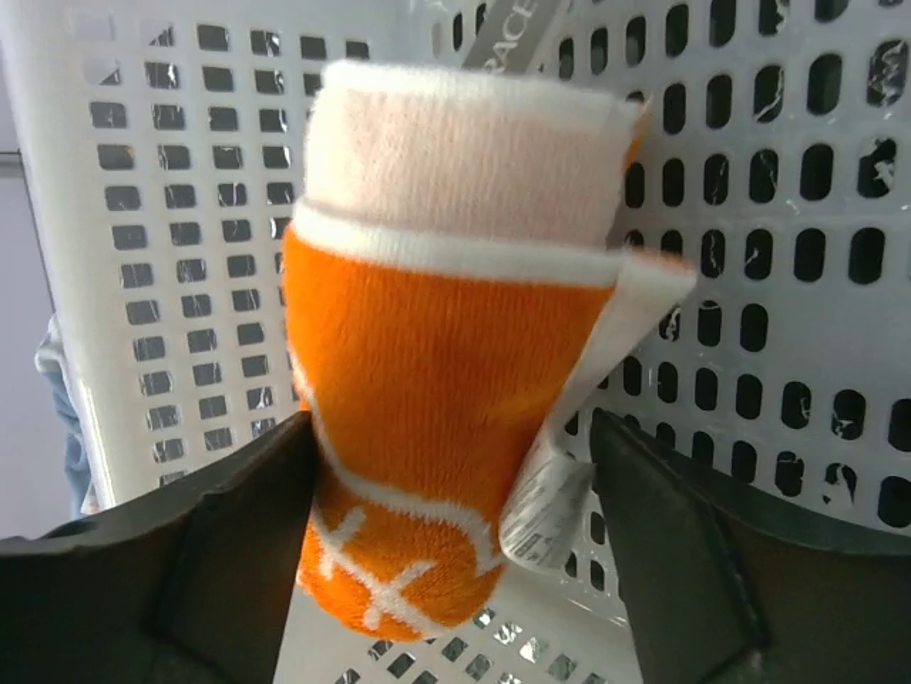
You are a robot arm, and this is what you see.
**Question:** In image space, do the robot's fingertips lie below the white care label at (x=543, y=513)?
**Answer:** no

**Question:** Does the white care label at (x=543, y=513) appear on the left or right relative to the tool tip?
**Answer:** right

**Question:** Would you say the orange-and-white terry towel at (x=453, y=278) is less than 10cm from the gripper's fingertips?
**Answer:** yes

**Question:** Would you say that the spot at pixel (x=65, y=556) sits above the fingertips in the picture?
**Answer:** no

